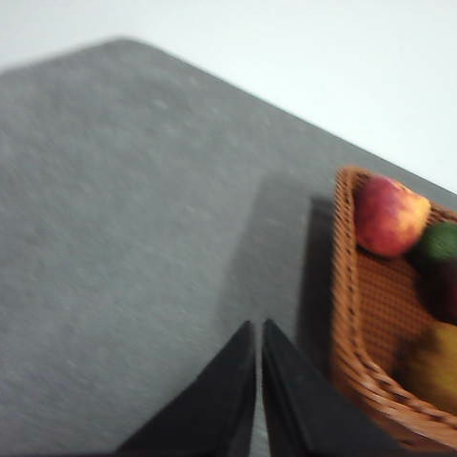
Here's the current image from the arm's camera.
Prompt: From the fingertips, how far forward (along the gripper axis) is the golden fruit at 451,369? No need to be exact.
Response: About 112 millimeters.

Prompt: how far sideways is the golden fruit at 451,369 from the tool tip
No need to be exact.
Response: 115 millimeters to the right.

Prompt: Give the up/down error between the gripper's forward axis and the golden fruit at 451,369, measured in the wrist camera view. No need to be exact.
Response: 101 millimeters down.

